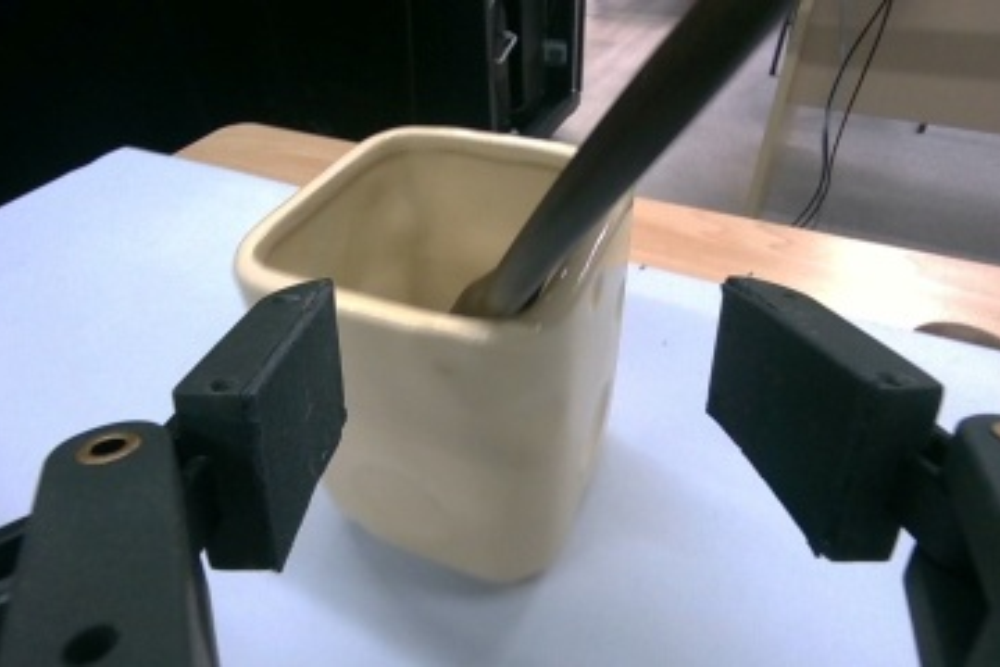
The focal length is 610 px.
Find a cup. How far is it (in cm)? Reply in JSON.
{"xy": [454, 418], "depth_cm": 13.0}
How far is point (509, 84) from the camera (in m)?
1.599
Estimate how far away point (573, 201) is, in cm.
9.0
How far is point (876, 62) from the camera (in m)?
1.116
